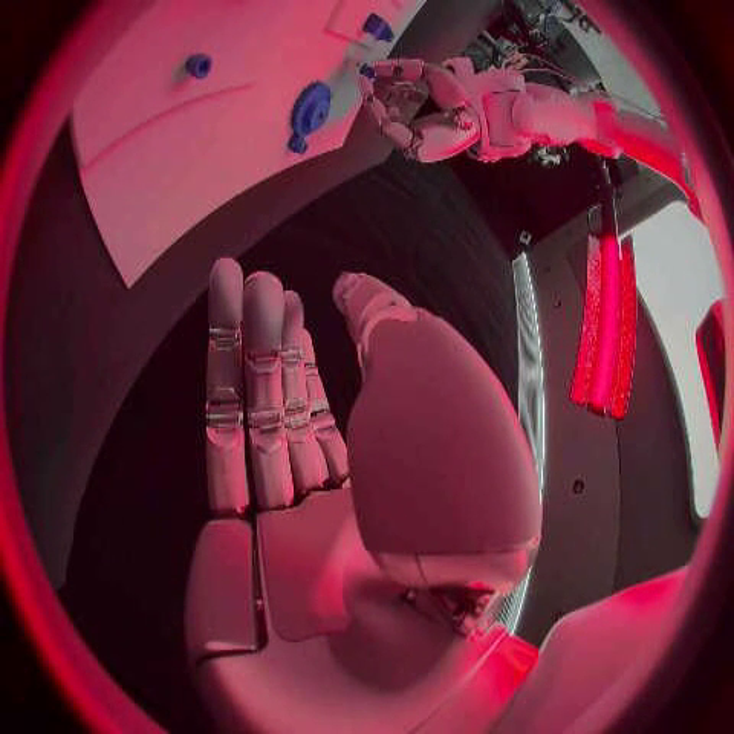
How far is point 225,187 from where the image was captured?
15.8 cm

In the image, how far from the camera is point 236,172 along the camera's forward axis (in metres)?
0.157

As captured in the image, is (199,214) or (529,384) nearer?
(199,214)

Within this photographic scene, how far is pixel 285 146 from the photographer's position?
0.621ft

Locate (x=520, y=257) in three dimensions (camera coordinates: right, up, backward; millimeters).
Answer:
(2339, 1273, -2324)

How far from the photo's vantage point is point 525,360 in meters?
1.847

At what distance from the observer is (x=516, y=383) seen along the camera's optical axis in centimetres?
175.7

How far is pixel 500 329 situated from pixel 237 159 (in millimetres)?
2142

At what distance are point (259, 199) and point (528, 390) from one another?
7.913ft

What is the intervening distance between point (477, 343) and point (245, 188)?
1540 mm

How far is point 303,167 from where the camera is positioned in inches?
10.22

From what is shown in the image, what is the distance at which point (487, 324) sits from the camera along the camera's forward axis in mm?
1523

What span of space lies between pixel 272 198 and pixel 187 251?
13.3 centimetres

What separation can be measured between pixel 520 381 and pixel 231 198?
2480 millimetres

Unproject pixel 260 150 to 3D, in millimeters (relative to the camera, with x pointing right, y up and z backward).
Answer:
(-112, 192, -164)

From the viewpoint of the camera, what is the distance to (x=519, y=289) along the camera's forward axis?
2.206m

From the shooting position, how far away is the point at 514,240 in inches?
89.58

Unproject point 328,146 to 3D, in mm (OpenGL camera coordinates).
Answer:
(-56, 295, -267)

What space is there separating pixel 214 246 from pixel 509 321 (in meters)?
2.519
